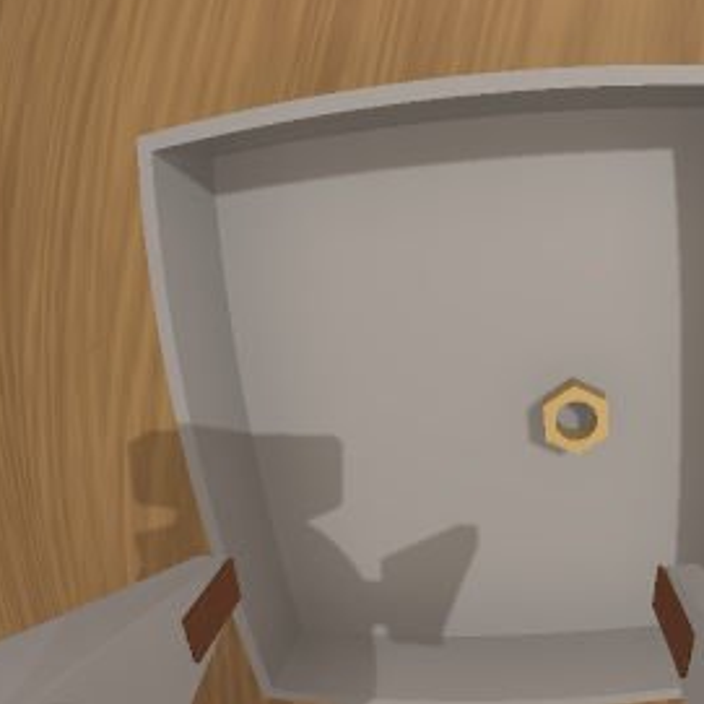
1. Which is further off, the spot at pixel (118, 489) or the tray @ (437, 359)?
The spot at pixel (118, 489) is the more distant one.
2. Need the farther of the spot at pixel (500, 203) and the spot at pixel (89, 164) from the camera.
The spot at pixel (89, 164) is more distant.
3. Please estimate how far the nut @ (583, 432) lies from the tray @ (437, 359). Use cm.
My estimate is 5.1cm.
